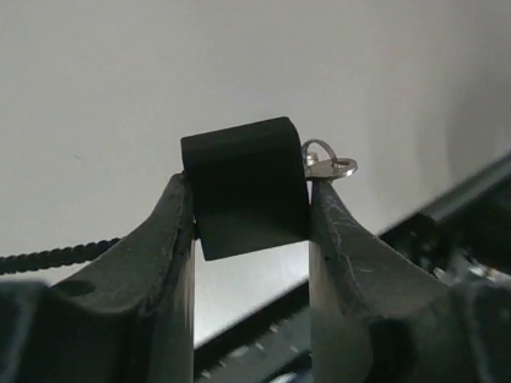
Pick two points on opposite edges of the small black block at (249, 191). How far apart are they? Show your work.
Real size: about 3.4 cm
Edges: (236, 128), (261, 249)
Size in the image = sqrt((261 - 236)^2 + (249 - 128)^2) = 124 px
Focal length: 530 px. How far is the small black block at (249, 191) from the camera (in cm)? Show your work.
Distance from the camera = focal length * real size / size in the image = 530 * 3.4 / 124 = 14.5 cm
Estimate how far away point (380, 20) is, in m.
0.422
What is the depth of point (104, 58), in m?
0.295
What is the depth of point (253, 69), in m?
0.356
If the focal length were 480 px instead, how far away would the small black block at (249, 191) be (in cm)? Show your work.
Distance from the camera = focal length * real size / size in the image = 480 * 3.4 / 124 = 13.2 cm
